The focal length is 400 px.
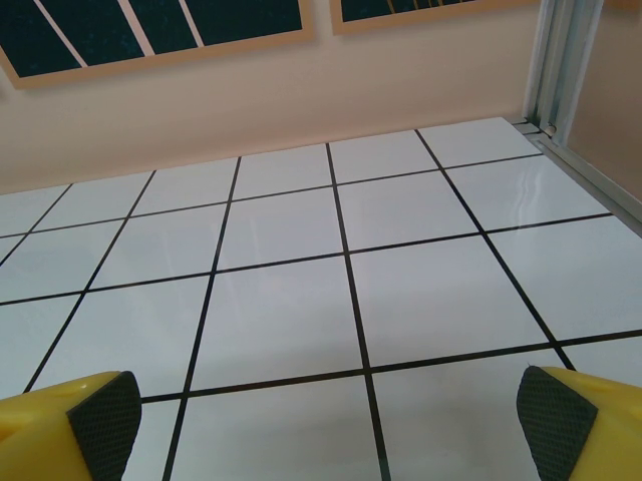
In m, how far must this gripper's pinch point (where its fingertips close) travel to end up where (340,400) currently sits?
0.118

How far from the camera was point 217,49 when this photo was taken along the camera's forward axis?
1.376 feet

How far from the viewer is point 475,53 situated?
438 millimetres

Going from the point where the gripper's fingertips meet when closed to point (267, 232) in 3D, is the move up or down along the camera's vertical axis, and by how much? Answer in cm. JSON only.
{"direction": "up", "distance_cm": 4.4}

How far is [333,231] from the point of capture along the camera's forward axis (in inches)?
12.46

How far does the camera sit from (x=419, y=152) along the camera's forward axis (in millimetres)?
402

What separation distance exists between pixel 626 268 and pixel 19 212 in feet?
1.781

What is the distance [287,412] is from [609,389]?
0.511 ft

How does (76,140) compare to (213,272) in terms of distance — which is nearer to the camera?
(213,272)

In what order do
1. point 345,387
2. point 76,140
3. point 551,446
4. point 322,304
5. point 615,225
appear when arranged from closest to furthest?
point 551,446 → point 345,387 → point 322,304 → point 615,225 → point 76,140

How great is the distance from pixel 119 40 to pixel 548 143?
45.2 centimetres

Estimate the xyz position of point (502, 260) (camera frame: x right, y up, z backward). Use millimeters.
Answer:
(122, -10, -265)

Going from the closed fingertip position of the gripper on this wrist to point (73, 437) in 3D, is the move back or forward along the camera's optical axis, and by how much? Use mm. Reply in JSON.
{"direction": "back", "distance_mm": 22}

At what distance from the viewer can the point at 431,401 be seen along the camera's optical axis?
0.195 meters

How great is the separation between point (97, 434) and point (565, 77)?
1.674 feet

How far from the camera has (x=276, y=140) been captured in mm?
481

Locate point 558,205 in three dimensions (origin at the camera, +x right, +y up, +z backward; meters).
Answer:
(0.183, 0.030, -0.303)

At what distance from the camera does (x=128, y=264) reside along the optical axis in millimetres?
320

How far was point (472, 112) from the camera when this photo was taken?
47.5 cm

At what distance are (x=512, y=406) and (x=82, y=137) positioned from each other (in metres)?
0.506

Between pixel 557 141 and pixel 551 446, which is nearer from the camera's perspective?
pixel 551 446

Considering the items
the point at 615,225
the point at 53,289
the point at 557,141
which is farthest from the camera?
the point at 557,141

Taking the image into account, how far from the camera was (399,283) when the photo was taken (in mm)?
262

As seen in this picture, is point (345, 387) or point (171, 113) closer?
point (345, 387)

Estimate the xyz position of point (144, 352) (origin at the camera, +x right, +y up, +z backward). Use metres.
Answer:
(-0.109, -0.067, -0.244)

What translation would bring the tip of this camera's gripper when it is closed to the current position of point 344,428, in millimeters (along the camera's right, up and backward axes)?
(9, -54, -97)

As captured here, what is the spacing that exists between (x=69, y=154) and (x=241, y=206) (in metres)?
0.265
